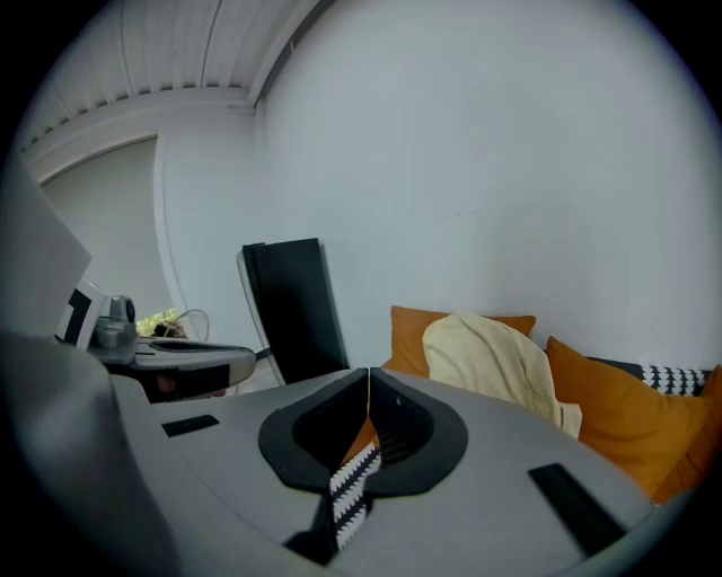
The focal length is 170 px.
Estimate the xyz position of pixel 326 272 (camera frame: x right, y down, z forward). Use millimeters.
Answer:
(-245, -79, 958)

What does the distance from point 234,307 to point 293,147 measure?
1.42 metres

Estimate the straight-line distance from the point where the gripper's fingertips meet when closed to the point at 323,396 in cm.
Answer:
3.8

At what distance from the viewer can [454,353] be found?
32.4cm

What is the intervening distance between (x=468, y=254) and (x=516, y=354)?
0.27m

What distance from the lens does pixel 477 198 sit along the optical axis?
0.36m

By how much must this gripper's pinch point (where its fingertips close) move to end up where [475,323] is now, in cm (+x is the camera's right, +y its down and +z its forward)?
(23.5, 2.9, 22.2)

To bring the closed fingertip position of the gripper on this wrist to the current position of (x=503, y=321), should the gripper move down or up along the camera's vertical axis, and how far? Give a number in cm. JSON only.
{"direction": "down", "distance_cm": 3.2}

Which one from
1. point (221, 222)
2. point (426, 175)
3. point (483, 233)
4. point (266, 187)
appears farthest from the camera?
point (266, 187)

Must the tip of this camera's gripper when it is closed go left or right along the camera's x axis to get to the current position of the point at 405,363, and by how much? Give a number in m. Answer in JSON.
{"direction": "right", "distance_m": 0.103}

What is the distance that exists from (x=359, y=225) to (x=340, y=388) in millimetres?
679

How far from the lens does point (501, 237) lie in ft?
1.14

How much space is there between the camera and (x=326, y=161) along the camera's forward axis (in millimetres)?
708

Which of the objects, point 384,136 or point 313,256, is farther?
point 313,256

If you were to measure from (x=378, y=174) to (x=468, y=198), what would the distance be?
0.33 m

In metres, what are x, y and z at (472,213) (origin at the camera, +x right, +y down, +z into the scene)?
(0.265, -0.187, 0.383)

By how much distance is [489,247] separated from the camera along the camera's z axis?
0.38m

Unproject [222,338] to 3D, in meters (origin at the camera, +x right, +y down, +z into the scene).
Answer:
(-1.367, 0.493, 1.267)

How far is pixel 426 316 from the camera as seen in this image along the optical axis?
17.74 inches

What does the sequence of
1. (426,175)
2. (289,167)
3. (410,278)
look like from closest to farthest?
(426,175), (410,278), (289,167)

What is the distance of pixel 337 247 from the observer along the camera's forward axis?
82.8 centimetres

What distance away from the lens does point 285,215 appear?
3.780ft

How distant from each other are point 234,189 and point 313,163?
105.8 cm

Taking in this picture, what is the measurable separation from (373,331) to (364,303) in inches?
5.78

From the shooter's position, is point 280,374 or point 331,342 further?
point 331,342

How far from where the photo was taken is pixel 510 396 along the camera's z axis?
0.762ft

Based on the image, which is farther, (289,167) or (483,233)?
(289,167)
